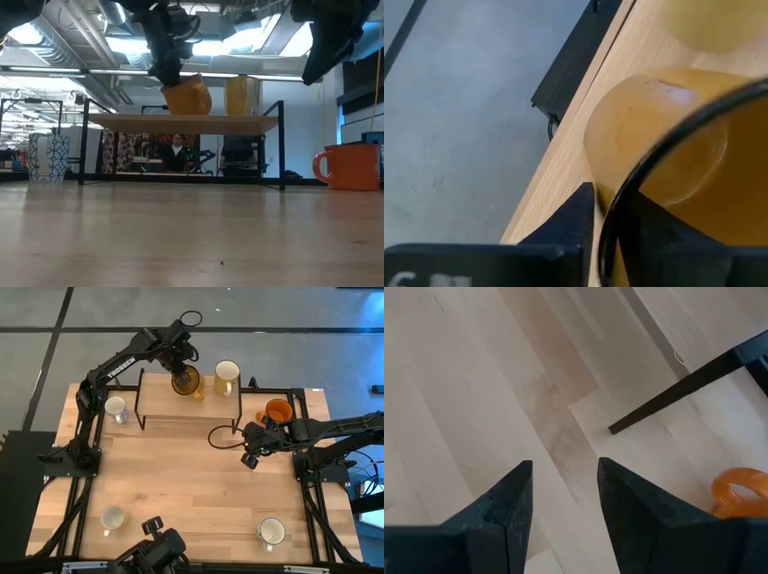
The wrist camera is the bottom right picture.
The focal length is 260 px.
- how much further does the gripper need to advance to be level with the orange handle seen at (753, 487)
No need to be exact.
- 0.11 metres
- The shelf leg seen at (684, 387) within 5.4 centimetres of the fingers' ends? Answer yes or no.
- no
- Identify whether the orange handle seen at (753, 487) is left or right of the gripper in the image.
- right
